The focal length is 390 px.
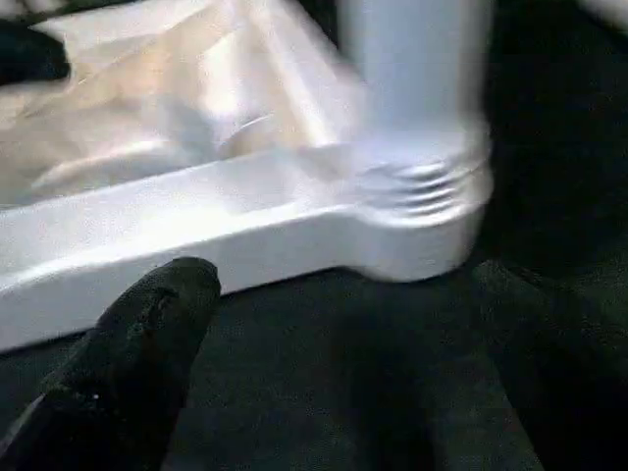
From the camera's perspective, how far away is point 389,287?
9.71 inches

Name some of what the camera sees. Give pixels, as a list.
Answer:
- socket [422, 182]

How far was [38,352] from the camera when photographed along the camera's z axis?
24.8cm

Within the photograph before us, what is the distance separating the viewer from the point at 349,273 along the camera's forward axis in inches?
10.12
